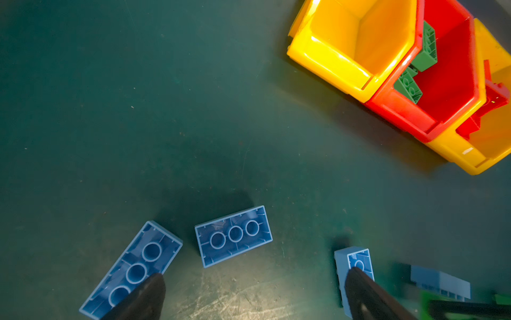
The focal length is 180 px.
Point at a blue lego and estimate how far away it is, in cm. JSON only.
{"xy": [227, 236], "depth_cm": 15.5}
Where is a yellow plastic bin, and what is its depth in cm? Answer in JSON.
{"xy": [354, 38], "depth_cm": 28.3}
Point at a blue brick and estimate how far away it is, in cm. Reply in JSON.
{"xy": [432, 280], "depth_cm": 22.2}
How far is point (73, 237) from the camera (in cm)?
13.6
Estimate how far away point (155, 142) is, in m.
0.17
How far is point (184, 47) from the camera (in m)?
0.19
